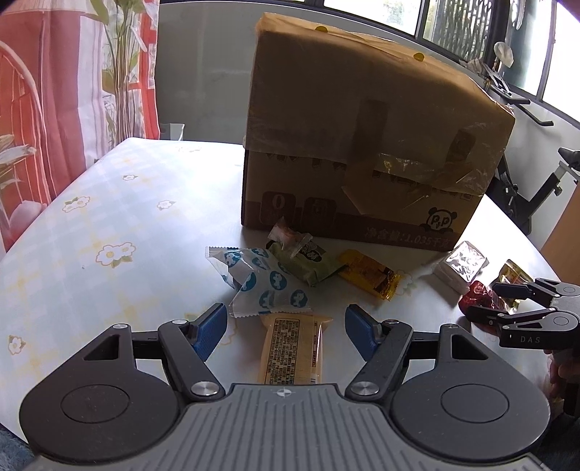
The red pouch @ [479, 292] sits 25.0 cm from the camera.
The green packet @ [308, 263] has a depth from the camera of 25.5 cm.
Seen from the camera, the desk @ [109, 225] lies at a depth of 27.8 cm.
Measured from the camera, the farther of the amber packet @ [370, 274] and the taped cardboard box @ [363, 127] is the amber packet.
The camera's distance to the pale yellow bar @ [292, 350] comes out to 16.9 cm.
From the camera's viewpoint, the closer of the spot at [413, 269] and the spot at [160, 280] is the spot at [160, 280].
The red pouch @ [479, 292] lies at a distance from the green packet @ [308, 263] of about 20.4 cm.
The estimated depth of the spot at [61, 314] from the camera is 17.7 cm.
